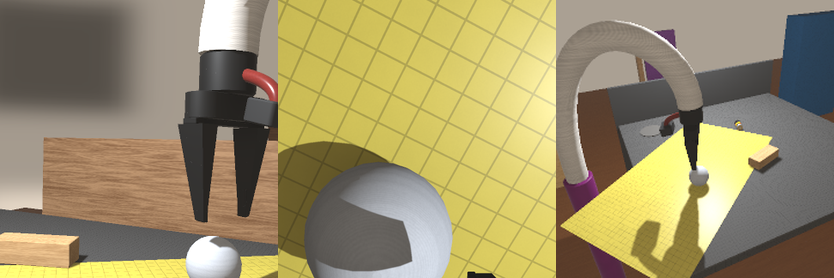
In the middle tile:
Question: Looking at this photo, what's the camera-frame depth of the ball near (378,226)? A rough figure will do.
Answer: 13 cm

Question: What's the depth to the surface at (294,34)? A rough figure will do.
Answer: 17 cm

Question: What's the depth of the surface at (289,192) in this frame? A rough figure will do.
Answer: 19 cm

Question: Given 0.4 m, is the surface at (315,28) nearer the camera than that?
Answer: Yes

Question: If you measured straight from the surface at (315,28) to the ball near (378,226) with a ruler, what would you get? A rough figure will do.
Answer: 9 cm

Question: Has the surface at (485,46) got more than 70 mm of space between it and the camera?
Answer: Yes

